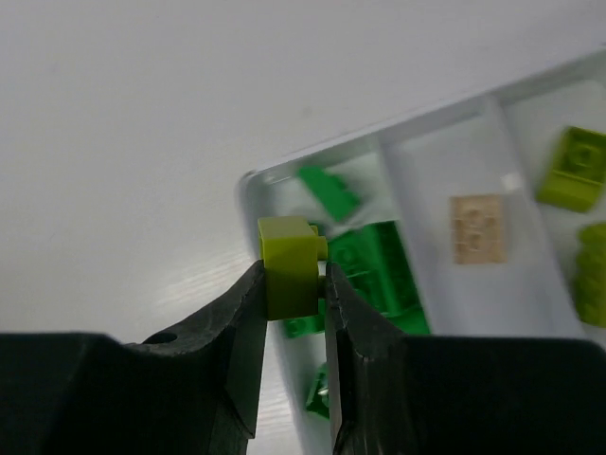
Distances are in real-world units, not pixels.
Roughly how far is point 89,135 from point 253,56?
178 mm

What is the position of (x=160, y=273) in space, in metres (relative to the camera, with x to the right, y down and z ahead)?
(-0.131, 0.042, 0.324)

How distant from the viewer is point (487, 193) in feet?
0.87

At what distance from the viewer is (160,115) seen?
0.34 meters

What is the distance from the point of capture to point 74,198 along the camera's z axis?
35.3 cm

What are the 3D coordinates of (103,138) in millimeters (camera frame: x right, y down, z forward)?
(-197, -83, 352)

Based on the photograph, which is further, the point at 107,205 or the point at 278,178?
the point at 107,205

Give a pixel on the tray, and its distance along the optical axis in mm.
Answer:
(426, 118), 252 mm

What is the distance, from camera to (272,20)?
322 millimetres

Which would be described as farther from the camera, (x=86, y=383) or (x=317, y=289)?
(x=317, y=289)

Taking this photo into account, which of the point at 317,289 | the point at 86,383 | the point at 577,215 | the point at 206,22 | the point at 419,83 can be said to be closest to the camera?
the point at 86,383

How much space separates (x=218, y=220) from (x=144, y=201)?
76mm

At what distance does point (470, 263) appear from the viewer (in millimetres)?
241

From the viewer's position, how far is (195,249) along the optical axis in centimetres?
31.8

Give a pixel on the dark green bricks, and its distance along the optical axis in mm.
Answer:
[380, 261], 249 mm

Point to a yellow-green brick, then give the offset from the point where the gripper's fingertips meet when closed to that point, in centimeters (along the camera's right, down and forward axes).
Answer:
[290,261], offset (-0.2, -0.5, -1.2)

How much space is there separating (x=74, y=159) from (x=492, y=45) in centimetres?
38.2

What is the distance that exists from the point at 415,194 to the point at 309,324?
122mm

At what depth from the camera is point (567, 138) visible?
23.5cm

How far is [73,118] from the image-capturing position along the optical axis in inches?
14.29
